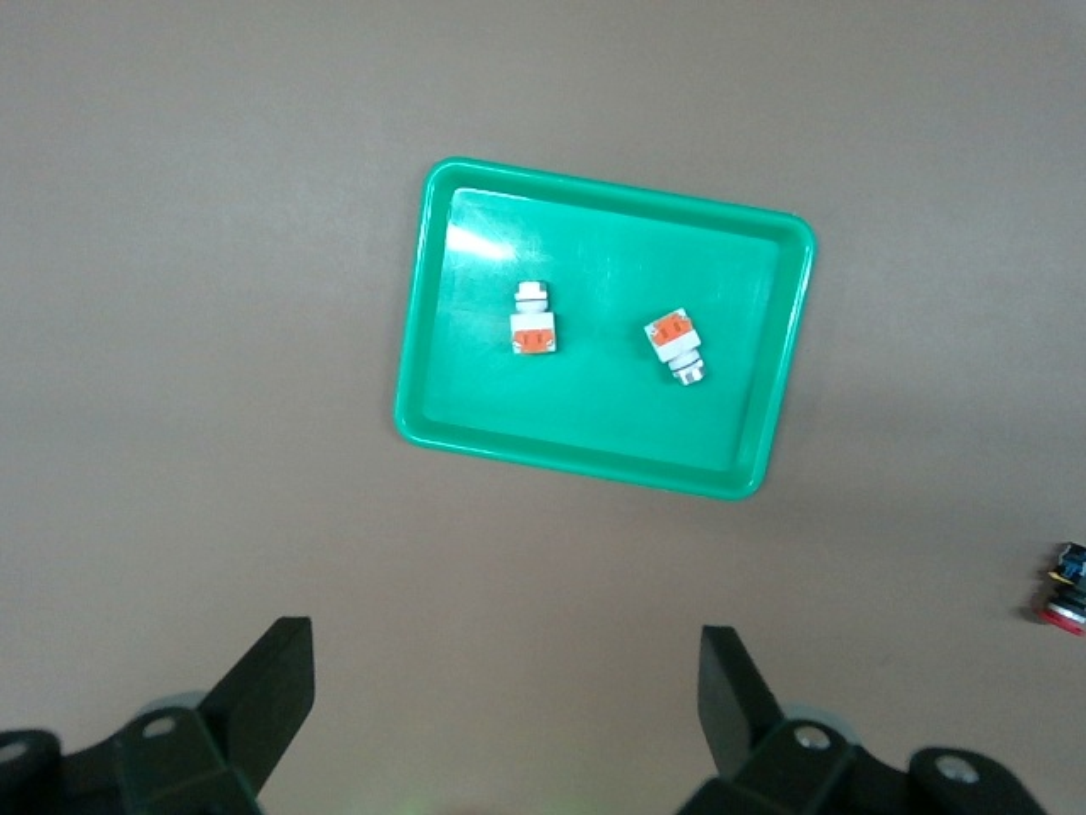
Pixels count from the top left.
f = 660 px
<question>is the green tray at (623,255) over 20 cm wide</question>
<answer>yes</answer>
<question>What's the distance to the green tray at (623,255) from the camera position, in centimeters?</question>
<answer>58.2 cm</answer>
